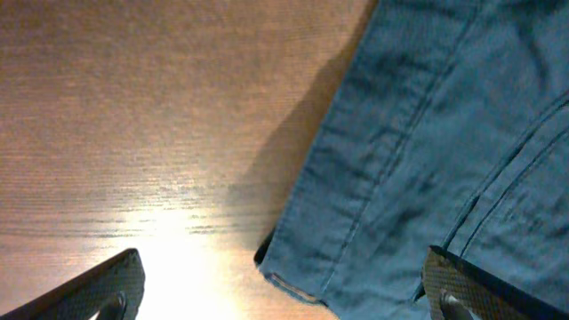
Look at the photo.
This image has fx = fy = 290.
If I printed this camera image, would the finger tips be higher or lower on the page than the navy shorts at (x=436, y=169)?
The finger tips are lower in the camera image.
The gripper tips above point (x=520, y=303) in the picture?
Yes.
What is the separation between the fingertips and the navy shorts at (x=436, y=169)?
My estimate: 11.2 cm.
